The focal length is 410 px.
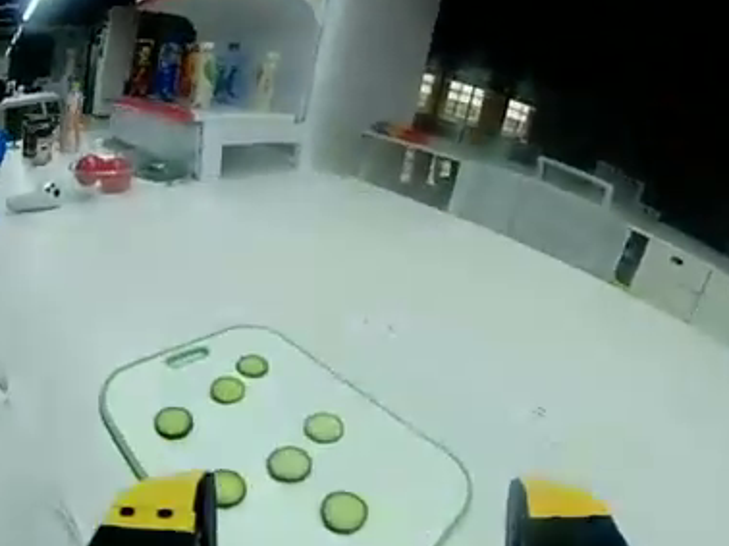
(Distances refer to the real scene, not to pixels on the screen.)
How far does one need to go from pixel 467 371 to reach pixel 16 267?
0.620m

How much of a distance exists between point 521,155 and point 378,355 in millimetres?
3754

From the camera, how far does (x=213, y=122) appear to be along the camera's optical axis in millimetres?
869

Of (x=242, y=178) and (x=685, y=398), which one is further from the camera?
(x=242, y=178)

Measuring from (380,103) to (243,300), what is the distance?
2974 millimetres

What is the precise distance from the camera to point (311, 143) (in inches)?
46.00

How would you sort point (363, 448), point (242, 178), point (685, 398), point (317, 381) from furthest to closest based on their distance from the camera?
point (242, 178) > point (685, 398) > point (317, 381) > point (363, 448)

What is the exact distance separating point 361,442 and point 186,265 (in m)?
0.359

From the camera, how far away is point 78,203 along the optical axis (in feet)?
2.156

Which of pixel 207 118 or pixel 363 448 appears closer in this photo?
pixel 363 448

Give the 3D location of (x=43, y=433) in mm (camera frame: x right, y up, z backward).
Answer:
(-258, -126, -231)

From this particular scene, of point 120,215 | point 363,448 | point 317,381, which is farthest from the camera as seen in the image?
point 120,215

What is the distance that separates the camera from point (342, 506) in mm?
245

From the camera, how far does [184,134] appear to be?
893 mm

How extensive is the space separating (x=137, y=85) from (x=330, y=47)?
69.0 centimetres

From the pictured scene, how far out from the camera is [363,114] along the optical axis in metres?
2.985

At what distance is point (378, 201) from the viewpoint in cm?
100.6

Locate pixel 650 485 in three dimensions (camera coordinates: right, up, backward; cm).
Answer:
(28.9, -21.2, -29.3)

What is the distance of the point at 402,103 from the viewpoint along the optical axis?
3.278m

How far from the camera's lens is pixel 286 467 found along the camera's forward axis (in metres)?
0.266

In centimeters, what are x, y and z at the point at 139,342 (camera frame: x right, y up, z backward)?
(-22.8, -6.9, -36.4)

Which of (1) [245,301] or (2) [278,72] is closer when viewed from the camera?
(1) [245,301]

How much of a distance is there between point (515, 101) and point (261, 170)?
10.931 ft
